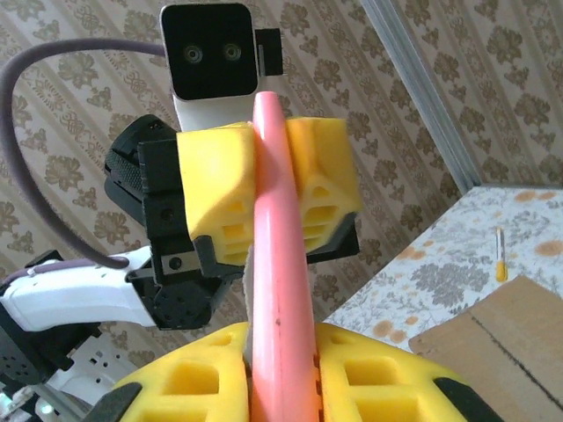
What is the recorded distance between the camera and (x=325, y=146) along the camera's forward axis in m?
0.094

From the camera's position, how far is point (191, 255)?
0.166 m

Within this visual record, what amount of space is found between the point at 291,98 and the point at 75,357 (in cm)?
61.2

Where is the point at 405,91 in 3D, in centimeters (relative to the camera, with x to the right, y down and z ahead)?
(29.4, -28.9, 83.2)

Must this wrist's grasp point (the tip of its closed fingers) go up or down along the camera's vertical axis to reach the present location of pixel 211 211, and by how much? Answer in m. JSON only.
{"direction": "up", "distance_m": 0.035}

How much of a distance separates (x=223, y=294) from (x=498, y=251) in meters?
0.549

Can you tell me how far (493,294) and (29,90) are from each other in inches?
31.10

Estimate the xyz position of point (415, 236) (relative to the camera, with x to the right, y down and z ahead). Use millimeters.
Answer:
(341, 66, 889)

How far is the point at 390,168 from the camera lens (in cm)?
84.5

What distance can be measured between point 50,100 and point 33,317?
0.461m

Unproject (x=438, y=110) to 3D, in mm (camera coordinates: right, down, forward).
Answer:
(376, -245, 831)

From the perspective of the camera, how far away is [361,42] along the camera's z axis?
30.95 inches

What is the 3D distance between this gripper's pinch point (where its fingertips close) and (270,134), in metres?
0.057

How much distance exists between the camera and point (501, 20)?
0.589m

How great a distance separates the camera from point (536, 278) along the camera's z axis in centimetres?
52.6

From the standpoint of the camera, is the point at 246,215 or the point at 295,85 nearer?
the point at 246,215

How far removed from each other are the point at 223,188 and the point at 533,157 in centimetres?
82.2

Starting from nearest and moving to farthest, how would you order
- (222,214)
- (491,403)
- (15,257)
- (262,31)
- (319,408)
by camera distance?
1. (319,408)
2. (222,214)
3. (262,31)
4. (491,403)
5. (15,257)

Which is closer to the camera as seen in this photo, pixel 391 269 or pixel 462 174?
pixel 391 269

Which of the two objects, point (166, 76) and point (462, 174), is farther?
point (462, 174)

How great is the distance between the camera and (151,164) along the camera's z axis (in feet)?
0.524

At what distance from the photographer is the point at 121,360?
0.423 meters

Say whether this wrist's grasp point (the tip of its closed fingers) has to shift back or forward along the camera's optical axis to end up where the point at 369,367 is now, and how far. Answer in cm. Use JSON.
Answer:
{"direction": "back", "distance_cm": 2.1}

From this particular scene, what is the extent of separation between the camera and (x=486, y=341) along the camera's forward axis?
0.991 feet

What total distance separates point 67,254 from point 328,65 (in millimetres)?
675

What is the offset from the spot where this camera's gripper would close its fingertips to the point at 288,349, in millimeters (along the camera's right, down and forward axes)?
(0, -8, -26)

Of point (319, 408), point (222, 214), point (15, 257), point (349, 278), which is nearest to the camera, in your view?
point (319, 408)
